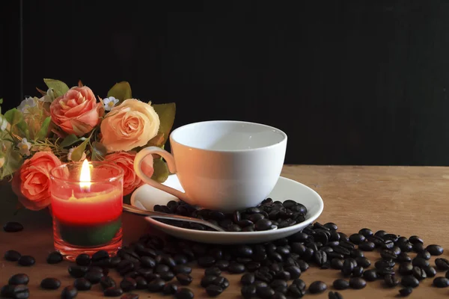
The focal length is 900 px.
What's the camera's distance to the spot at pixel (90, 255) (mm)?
654 mm

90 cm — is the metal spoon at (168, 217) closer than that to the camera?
yes

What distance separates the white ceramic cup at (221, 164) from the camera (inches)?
26.6 in

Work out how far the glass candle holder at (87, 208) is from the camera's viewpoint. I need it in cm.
64.8 cm

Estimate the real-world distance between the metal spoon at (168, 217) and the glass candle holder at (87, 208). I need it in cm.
6.3 cm

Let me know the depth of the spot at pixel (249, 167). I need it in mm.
680 mm

